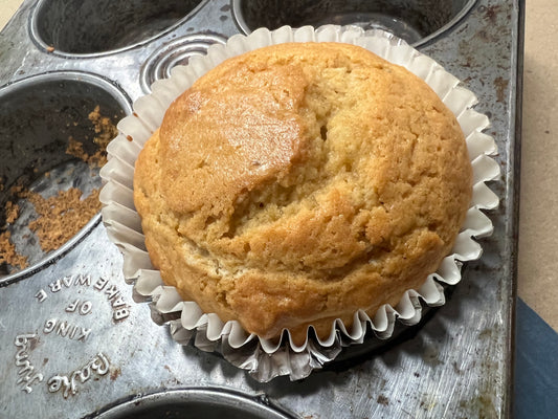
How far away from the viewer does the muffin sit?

5.5 inches.

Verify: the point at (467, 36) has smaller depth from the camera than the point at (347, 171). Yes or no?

No.

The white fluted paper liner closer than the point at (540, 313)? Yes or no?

Yes.

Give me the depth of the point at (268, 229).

5.4 inches.

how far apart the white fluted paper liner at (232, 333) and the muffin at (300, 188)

1.2 inches.

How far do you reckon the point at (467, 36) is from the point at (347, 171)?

2.5 inches.

